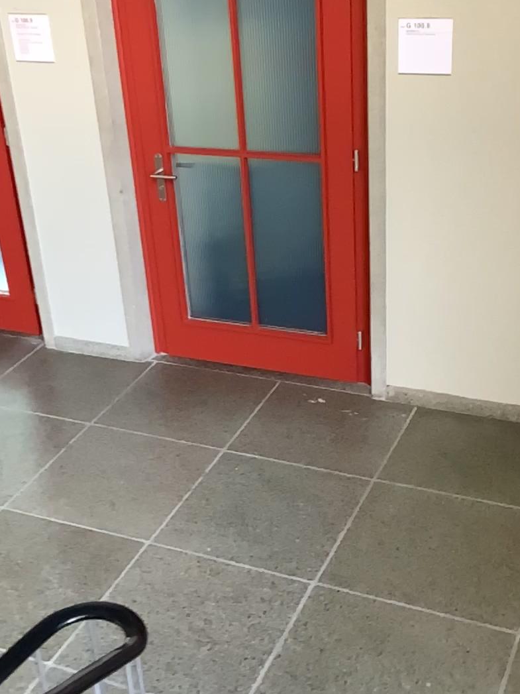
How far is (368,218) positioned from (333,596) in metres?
1.65

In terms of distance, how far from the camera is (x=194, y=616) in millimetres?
3679

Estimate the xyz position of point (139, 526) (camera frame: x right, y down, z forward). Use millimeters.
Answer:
(-474, 707, 4146)

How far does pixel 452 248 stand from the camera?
4.45 meters

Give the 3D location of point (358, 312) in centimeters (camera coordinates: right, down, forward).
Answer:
(45, -16, 480)

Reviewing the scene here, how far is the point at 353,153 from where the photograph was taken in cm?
446

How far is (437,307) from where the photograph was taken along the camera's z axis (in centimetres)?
461

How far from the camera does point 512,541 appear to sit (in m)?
3.93

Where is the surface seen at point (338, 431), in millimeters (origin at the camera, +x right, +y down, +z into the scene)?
(348, 378, 4683)

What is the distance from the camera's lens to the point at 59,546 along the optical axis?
407cm

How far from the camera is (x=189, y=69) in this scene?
15.5 ft

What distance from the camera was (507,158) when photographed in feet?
13.7

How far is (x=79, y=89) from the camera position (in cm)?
483
